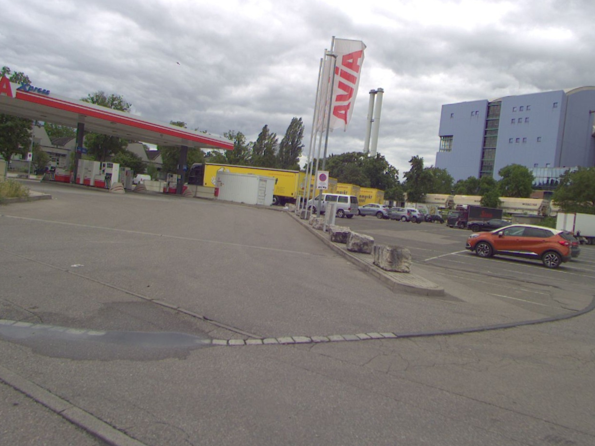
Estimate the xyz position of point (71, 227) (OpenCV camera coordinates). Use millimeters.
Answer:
(-5756, 107, 12248)

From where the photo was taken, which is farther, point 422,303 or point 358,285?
point 358,285

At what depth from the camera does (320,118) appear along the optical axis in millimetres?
28756

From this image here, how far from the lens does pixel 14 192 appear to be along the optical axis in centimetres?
1625

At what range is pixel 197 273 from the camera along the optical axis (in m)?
8.34

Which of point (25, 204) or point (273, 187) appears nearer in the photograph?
point (25, 204)

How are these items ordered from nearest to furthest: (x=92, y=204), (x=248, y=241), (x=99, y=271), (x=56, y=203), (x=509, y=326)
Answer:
(x=509, y=326)
(x=99, y=271)
(x=248, y=241)
(x=56, y=203)
(x=92, y=204)

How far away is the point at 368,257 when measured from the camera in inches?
524

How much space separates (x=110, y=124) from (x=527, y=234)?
2954 centimetres

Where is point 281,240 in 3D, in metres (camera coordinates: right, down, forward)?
(-0.55, 0.57, 16.58)

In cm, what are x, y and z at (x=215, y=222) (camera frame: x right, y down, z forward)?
(-346, -4, 2008)

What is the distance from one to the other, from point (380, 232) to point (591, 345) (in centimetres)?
2163

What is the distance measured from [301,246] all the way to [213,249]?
4198 millimetres

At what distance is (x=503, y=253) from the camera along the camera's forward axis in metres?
19.8

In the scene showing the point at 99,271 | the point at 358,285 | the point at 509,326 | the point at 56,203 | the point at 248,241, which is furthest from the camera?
the point at 56,203

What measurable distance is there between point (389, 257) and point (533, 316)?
3383mm

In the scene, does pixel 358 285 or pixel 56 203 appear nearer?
pixel 358 285

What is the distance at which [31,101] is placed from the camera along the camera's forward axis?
27895 mm

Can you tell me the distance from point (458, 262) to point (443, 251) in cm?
334

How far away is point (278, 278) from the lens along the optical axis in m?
8.69

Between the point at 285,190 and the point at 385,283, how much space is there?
43.5m

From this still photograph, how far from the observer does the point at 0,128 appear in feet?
223

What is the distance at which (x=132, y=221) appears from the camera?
613 inches
